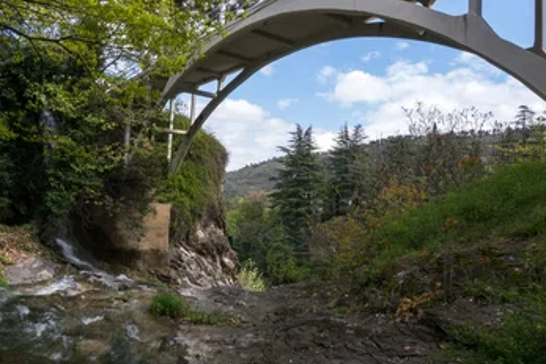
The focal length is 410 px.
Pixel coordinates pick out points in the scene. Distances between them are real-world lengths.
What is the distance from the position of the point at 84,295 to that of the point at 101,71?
4.14 meters

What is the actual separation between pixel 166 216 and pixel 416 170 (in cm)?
893

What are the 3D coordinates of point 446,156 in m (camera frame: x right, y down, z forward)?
(4.91, -0.76, 13.08)

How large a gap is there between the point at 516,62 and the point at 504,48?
0.98ft

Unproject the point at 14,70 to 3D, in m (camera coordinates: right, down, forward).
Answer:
(-6.80, -2.94, 9.89)

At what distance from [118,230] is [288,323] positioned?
326 inches

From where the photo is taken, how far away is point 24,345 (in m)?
4.40

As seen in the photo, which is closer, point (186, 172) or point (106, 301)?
point (106, 301)

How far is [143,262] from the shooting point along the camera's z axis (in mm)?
12382

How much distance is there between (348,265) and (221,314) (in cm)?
293

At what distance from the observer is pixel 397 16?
27.0 ft

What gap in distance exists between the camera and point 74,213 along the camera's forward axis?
11.8m

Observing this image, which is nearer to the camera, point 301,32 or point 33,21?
point 33,21

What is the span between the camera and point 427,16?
7.92m

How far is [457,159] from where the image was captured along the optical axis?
12.7 metres

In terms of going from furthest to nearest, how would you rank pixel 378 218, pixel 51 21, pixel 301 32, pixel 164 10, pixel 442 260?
pixel 301 32, pixel 378 218, pixel 442 260, pixel 164 10, pixel 51 21

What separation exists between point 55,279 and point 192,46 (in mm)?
6136

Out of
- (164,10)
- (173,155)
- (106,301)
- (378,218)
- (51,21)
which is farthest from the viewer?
(173,155)

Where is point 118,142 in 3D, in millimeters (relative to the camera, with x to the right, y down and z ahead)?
(-4617, -1168, 11714)

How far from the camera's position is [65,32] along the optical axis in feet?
13.5

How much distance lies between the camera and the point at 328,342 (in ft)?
15.2

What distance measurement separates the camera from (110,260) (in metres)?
12.2

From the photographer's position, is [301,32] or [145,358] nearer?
[145,358]
